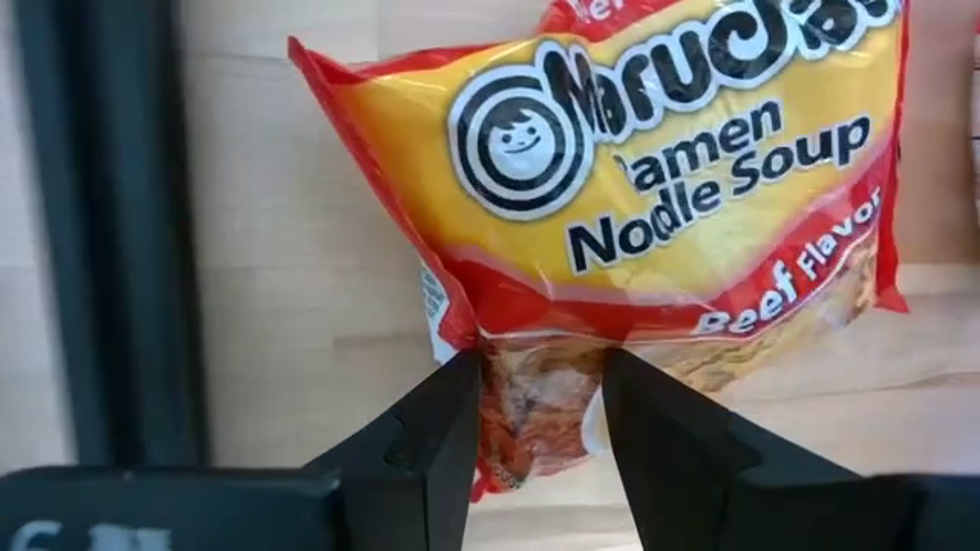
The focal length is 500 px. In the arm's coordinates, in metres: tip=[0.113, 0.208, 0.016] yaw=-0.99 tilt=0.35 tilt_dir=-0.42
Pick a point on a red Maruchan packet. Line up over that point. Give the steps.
Red Maruchan packet: pixel (628, 166)
Spot straight below the gripper: (540, 367)
Error right in the image: about 0.008 m
Error up in the image: about 0.043 m
Image right, in the arm's axes = (cos(yaw), sin(yaw)) = (cos(-0.99), sin(-0.99)) = (0.549, -0.836)
Image up, in the arm's axes = (-sin(yaw), cos(yaw)) = (0.836, 0.549)
Move = error right * image right + error up * image up = 0.008 * (0.549, -0.836) + 0.043 * (0.836, 0.549) = (0.040, 0.017) m
Target = tip + move = (0.113, 0.208) + (0.040, 0.017) = (0.153, 0.225) m
Distance to move = sqrt(0.040^2 + 0.017^2) = 0.043 m
Lined up before moving (within 0.02 m)? 0.043 >= 0.02, so no
